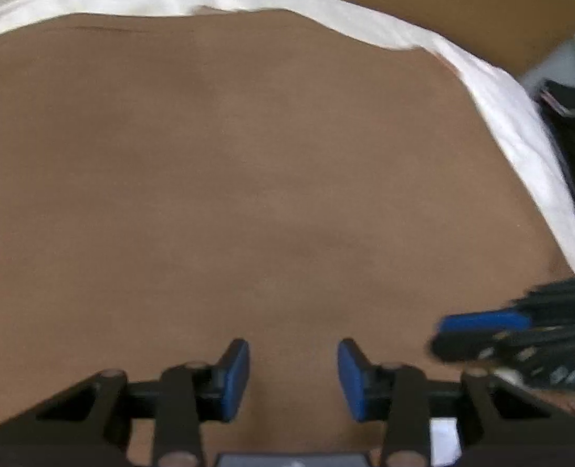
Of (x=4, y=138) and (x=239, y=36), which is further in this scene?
(x=239, y=36)

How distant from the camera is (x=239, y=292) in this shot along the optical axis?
0.22 meters

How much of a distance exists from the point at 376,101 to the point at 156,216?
8.94 inches

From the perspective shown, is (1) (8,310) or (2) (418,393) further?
(1) (8,310)

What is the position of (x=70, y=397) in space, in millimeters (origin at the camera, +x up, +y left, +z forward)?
(-39, 53, 77)

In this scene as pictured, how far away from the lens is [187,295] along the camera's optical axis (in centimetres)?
20.8

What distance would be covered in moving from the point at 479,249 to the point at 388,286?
111 mm

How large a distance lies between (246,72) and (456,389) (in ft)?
0.92

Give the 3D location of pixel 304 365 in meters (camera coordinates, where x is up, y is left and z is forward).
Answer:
(-0.075, -0.009, 0.210)

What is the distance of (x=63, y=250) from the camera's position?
0.627 feet

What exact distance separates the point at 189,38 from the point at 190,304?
0.730ft

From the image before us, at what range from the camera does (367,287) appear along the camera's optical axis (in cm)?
25.0

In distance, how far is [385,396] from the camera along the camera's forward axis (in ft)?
0.32

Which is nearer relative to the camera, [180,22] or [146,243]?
[146,243]

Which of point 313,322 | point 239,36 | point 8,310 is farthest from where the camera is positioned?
point 239,36

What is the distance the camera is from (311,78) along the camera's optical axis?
31.8cm

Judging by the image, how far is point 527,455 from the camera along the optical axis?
0.05m

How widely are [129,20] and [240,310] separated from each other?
254 millimetres

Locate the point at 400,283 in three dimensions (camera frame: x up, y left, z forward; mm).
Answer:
(-35, -79, 260)

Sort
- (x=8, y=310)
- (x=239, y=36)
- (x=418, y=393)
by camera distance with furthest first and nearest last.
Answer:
(x=239, y=36)
(x=8, y=310)
(x=418, y=393)

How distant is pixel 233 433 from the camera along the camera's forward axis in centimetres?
17.7

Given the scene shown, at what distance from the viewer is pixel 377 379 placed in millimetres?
102

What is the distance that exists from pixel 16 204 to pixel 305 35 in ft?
0.96
